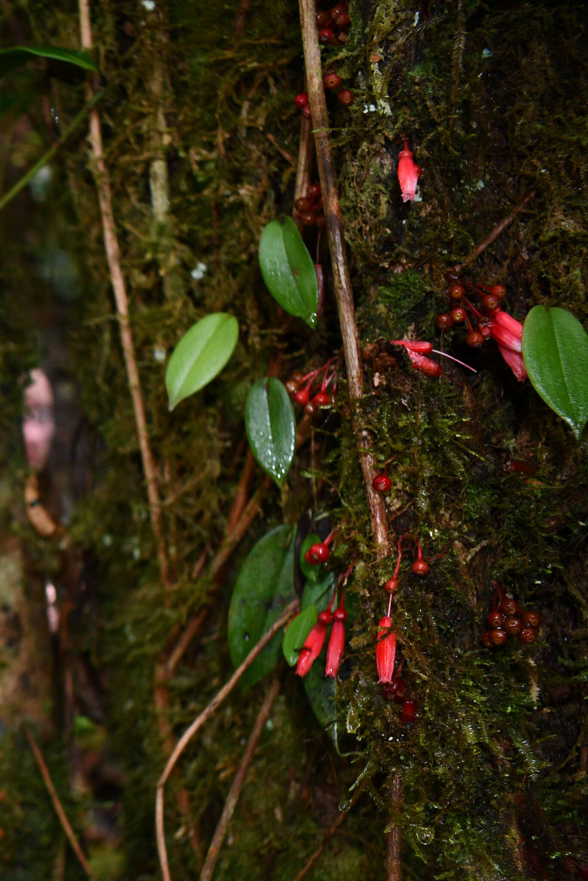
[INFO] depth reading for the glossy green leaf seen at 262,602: 11 inches
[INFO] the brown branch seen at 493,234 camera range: 10 inches
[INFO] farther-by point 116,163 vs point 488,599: 3 inches
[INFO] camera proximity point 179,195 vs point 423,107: point 423,107
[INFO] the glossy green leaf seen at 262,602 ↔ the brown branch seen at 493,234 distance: 7 inches
